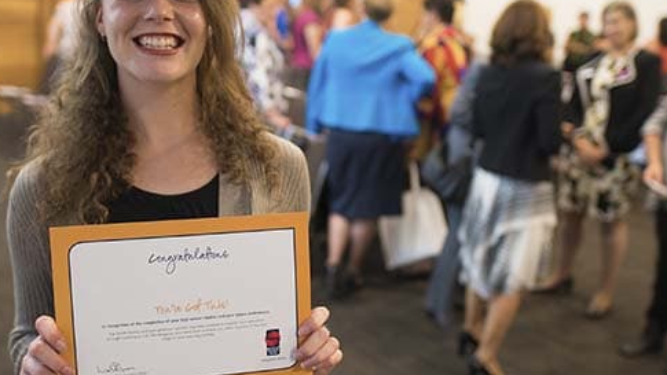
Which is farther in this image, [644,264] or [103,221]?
[644,264]

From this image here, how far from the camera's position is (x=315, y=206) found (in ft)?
13.0

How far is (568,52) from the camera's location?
4.26 meters

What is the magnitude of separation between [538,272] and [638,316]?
1.44 m

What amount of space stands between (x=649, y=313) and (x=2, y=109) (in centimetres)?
669

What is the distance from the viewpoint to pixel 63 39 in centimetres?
608

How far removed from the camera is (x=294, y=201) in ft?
3.75

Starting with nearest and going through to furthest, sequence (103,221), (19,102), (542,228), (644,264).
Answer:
(103,221) → (542,228) → (644,264) → (19,102)

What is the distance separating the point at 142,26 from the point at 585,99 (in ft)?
10.3

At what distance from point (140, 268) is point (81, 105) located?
1.06 ft

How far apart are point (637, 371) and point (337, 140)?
1.80m

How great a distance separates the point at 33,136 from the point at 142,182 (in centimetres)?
26

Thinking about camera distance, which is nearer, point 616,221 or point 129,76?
point 129,76

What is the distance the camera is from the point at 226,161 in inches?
42.2

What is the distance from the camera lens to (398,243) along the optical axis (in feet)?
13.3

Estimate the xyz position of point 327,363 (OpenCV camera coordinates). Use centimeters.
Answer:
(-1, 26, 104)

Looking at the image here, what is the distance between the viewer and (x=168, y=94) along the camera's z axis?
106 cm

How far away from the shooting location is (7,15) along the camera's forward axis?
7.25 meters

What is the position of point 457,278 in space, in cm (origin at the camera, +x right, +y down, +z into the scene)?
(62, 46, 363)

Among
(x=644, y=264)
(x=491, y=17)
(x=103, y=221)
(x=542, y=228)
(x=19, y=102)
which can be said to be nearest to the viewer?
(x=103, y=221)

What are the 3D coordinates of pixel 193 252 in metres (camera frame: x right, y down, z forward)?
(-0.19, 0.09, 0.95)

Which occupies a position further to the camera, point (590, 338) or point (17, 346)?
point (590, 338)

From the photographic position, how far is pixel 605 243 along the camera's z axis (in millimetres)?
3904
